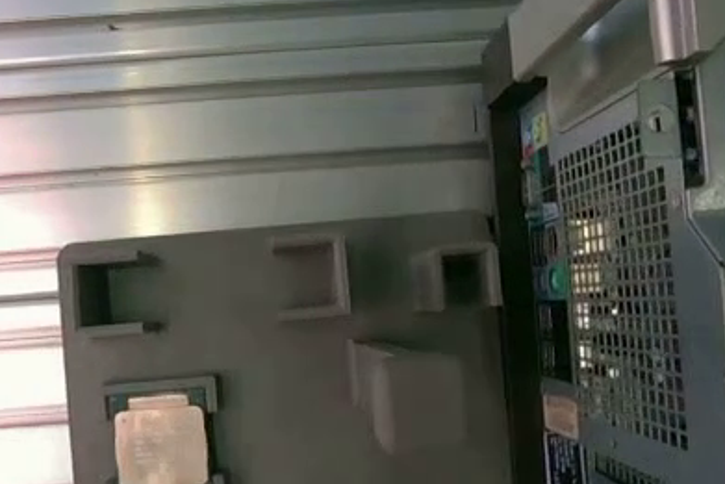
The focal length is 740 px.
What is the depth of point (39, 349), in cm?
36.6
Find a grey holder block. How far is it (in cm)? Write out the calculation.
Location: (397, 384)
Endpoints: (407, 351), (407, 451)
Size in the image = 451 - 351 = 100 px
Actual size: about 3.1 cm
Distance = focal length * actual size / size in the image = 740 * 3.1 / 100 = 22.9 cm
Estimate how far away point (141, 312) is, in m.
0.36
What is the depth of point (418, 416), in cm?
22.6
